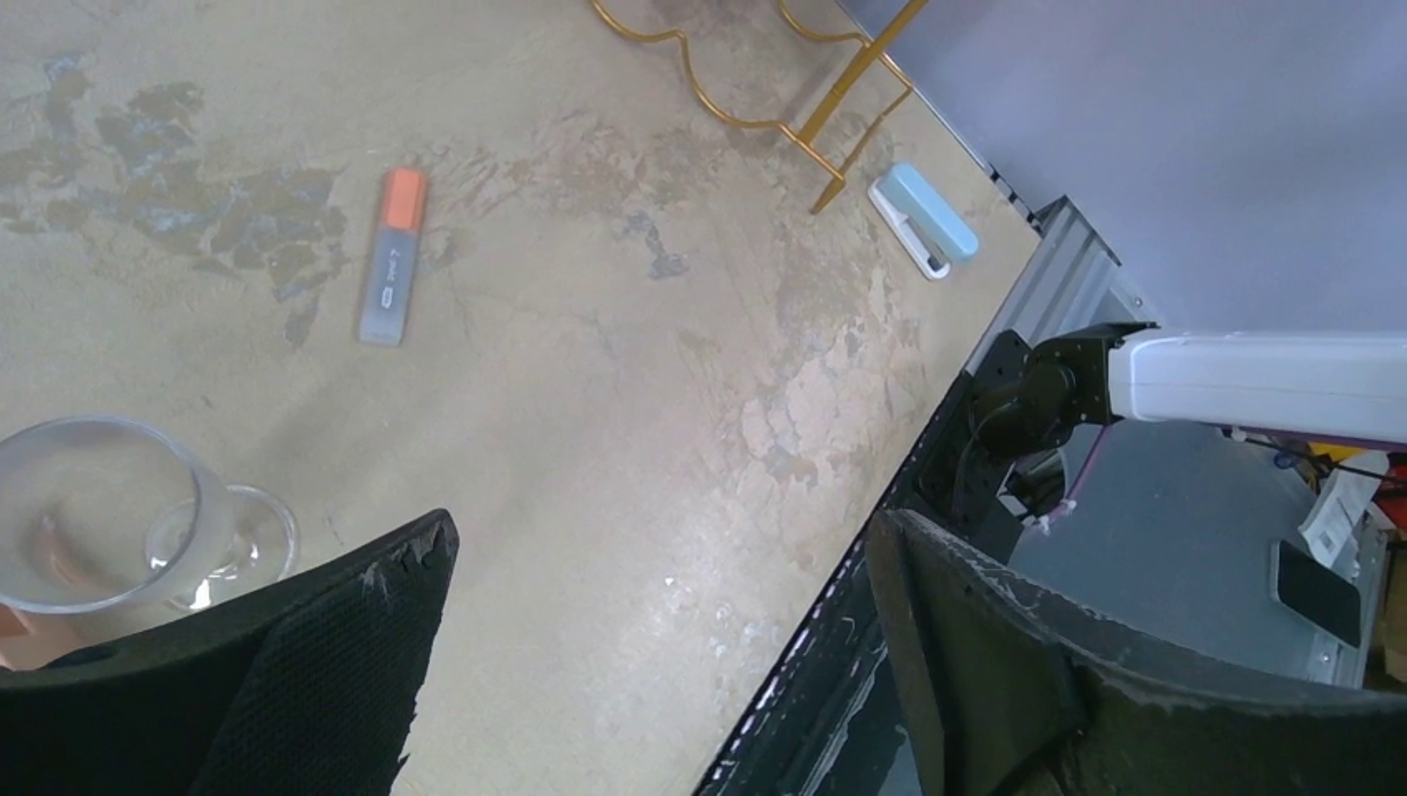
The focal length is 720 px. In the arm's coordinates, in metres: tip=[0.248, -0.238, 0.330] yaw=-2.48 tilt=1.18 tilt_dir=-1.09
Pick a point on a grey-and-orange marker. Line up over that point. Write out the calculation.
Grey-and-orange marker: at (402, 199)
Going straight down, the gripper lands at: (481, 595)
Gap right in the picture ~ -0.076 m
Gap up in the picture ~ 0.236 m
Picture right, in the arm's axes = (cos(yaw), sin(yaw)) = (cos(-2.48), sin(-2.48)) = (-0.789, -0.614)
Picture up, in the arm's axes = (-sin(yaw), cos(yaw)) = (0.614, -0.789)
Move = gap right * picture right + gap up * picture up = -0.076 * (-0.789, -0.614) + 0.236 * (0.614, -0.789) = (0.205, -0.140) m
Target = tip + move = (0.248, -0.238) + (0.205, -0.140) = (0.453, -0.378) m
Length of the move = sqrt(0.205**2 + (-0.140)**2) = 0.248 m
Lined up before the move (within 0.02 m)? 0.248 >= 0.02, so no
